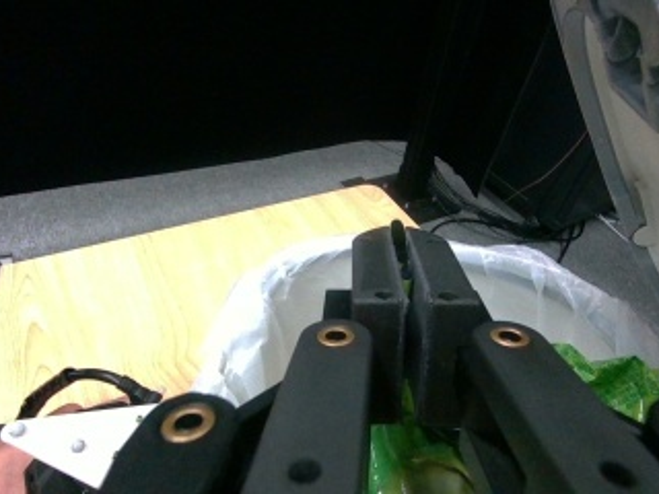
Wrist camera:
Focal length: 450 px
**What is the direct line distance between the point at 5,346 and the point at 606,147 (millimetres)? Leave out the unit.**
515

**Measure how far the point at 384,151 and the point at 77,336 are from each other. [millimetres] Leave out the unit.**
1538

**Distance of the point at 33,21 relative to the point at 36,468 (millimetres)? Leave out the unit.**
1161

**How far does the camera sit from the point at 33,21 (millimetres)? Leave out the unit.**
1074

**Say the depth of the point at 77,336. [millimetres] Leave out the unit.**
455

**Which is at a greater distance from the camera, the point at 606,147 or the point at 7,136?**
point at 7,136

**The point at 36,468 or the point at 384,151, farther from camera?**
point at 384,151

